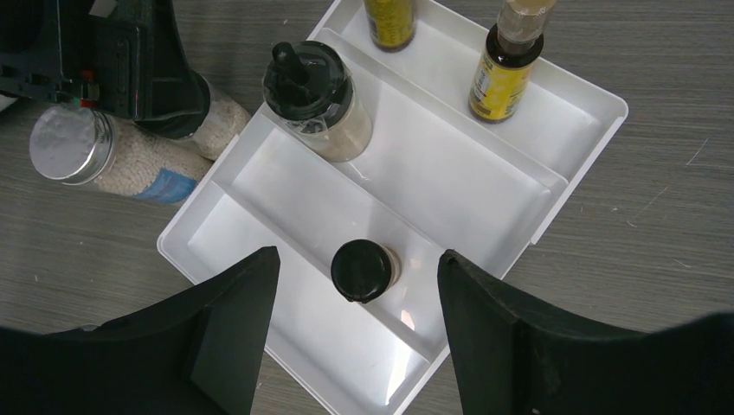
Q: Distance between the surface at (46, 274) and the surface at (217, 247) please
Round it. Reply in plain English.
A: The surface at (46, 274) and the surface at (217, 247) sit about 22 centimeters from each other.
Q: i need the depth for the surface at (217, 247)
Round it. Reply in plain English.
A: The distance from the camera to the surface at (217, 247) is 38 centimeters.
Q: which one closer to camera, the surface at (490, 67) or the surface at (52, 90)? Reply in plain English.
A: Between the surface at (490, 67) and the surface at (52, 90), the lens is nearest to the surface at (52, 90).
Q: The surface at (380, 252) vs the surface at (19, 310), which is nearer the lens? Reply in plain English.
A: For the surface at (380, 252) versus the surface at (19, 310), closer to the camera is the surface at (380, 252).
